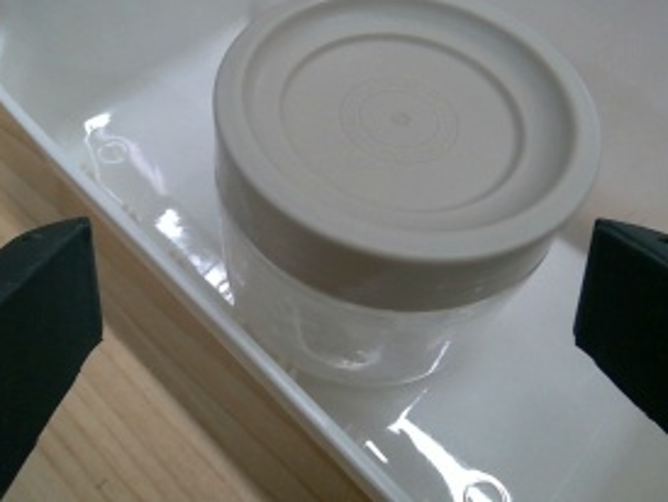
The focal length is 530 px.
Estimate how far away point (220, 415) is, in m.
0.160
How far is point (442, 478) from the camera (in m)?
0.150
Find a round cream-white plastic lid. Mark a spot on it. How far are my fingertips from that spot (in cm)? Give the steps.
Where the fingertips would meet: pixel (331, 240), depth ≈ 11.2 cm
Round cream-white plastic lid: pixel (405, 123), depth ≈ 11.2 cm
Forward = object depth - fingertip depth = 11.2 - 11.2 = 0.0 cm
Right of the fingertips ≈ 1.6 cm
Down from the fingertips ≈ -2.5 cm
Straight-line distance = √(forward² + right² + down²) = √(0.0² + 1.6² + (-2.5)²) = 3.0 cm
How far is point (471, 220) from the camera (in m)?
0.097
